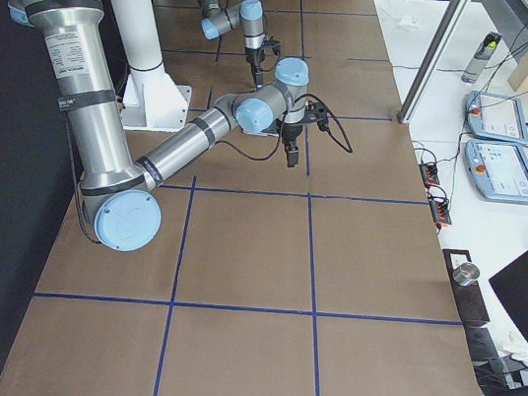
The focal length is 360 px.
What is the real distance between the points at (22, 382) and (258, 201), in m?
0.820
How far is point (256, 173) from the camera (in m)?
1.296
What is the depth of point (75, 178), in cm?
63.6
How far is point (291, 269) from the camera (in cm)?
108.4
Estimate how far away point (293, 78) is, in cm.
80.6
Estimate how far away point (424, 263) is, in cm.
109.2
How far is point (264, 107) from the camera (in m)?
0.796
